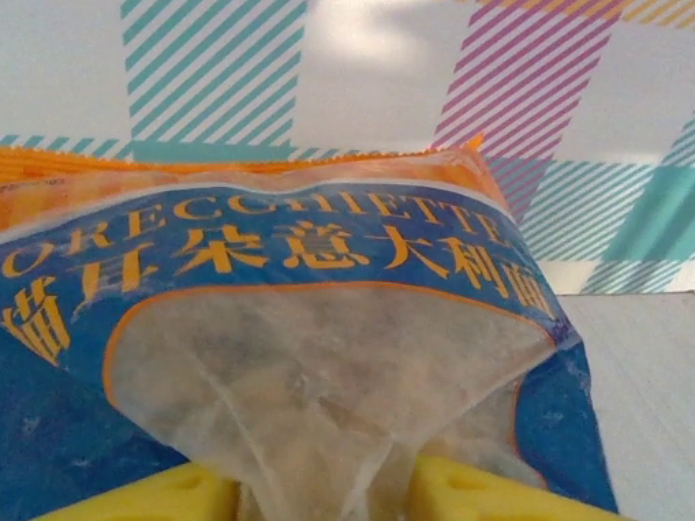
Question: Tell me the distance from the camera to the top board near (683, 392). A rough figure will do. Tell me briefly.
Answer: 8 inches from the camera.

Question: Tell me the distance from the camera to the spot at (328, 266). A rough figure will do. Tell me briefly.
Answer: 5 inches from the camera.

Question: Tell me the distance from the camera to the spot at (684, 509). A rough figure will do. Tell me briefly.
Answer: 6 inches from the camera.

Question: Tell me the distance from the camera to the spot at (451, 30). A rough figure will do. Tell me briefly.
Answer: 11 inches from the camera.

